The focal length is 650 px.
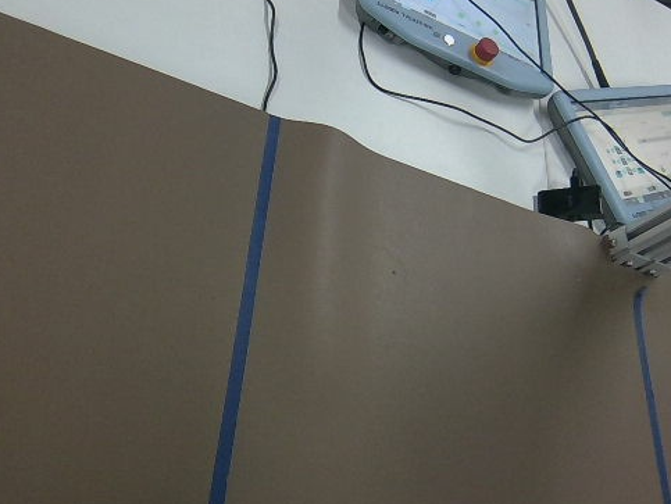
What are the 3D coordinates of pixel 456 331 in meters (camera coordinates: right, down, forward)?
(0.100, 0.065, 0.534)

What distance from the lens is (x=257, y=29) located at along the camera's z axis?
0.734m

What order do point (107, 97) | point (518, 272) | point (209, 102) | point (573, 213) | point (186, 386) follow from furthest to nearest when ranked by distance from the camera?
point (573, 213) → point (518, 272) → point (209, 102) → point (107, 97) → point (186, 386)

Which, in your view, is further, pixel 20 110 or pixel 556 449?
pixel 556 449

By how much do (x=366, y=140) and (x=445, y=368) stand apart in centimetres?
31.7

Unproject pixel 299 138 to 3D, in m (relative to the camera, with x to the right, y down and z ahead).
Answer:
(-0.030, -0.096, 0.547)

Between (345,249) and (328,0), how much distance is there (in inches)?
16.75

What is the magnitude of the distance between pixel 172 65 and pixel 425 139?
0.304m

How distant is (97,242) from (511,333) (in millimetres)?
346

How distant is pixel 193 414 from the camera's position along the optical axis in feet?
1.338

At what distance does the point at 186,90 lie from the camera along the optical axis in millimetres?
519

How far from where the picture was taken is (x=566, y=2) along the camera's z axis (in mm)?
1072

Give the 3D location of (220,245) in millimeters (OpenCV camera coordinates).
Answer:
(-84, -5, 470)

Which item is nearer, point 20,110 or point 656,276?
point 20,110

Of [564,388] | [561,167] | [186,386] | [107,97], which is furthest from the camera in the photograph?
[561,167]

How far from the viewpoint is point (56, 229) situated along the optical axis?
1.381ft

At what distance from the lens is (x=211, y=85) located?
67.0 centimetres

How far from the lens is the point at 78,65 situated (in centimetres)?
48.4

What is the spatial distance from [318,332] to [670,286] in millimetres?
425

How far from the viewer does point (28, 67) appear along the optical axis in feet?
1.522

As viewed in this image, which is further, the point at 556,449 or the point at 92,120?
the point at 556,449

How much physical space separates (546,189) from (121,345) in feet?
1.999

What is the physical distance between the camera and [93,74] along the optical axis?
48.6 centimetres
